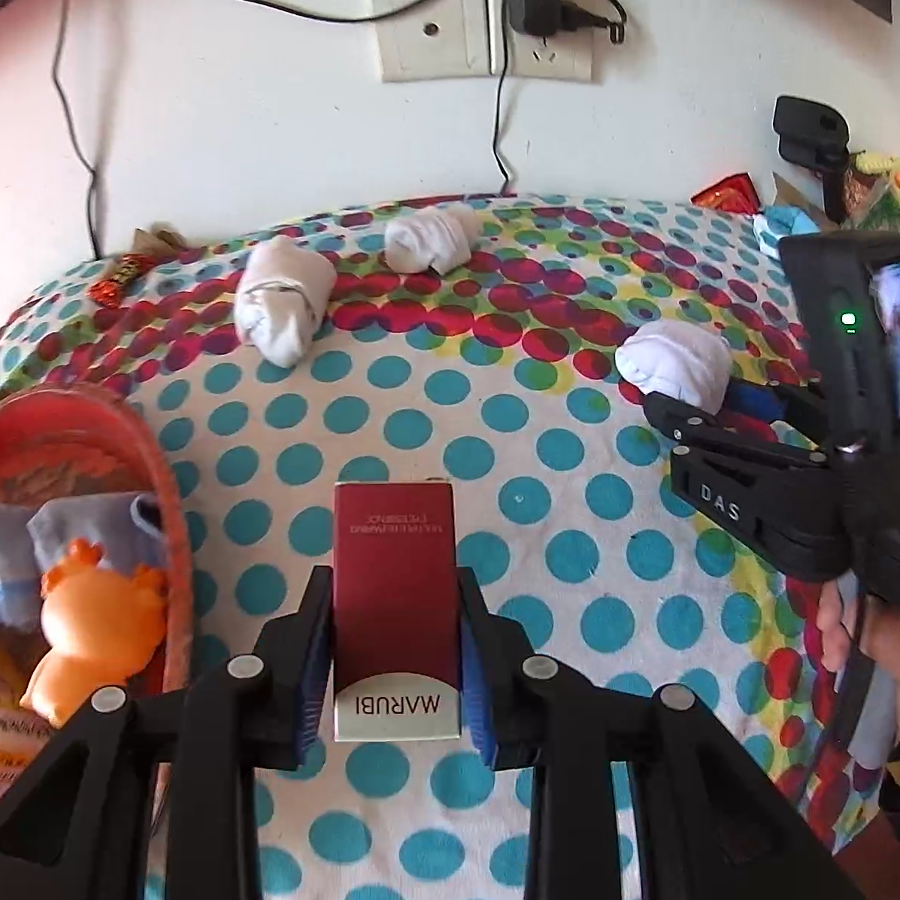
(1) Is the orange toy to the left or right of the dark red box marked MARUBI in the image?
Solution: left
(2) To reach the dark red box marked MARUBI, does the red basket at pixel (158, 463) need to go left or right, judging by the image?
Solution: right
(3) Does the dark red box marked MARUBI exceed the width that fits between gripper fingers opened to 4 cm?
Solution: no
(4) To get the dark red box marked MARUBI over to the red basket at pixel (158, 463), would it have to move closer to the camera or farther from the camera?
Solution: farther
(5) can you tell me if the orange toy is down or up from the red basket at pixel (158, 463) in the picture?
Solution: down
